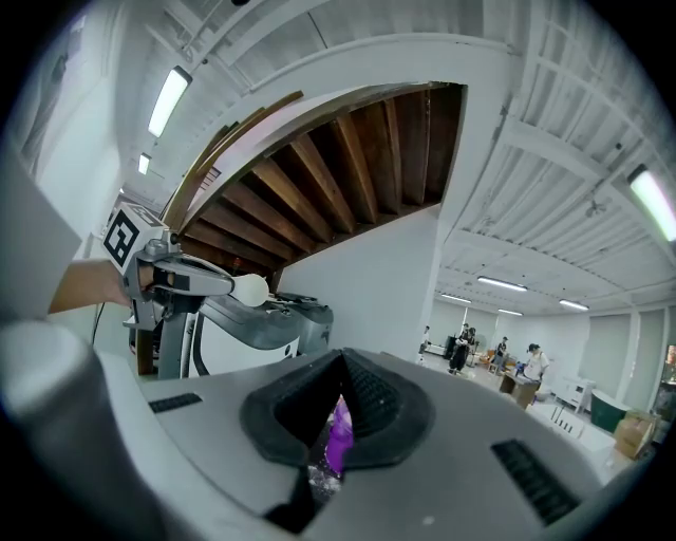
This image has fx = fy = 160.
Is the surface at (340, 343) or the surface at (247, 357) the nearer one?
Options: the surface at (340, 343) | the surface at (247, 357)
the surface at (247, 357)
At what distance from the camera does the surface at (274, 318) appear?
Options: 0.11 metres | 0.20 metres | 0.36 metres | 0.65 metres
0.65 metres
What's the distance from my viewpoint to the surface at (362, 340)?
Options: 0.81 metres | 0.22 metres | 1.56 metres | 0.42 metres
1.56 metres
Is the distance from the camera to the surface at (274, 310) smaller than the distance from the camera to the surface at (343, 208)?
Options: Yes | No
Yes
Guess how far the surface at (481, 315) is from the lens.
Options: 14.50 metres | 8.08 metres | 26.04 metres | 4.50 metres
4.50 metres
